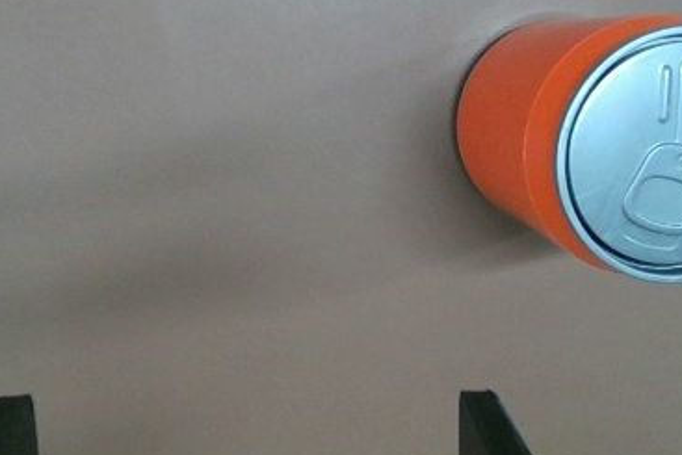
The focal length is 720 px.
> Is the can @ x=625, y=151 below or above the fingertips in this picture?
Above
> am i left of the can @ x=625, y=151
Yes
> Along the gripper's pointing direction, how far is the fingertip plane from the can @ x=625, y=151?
11.3in
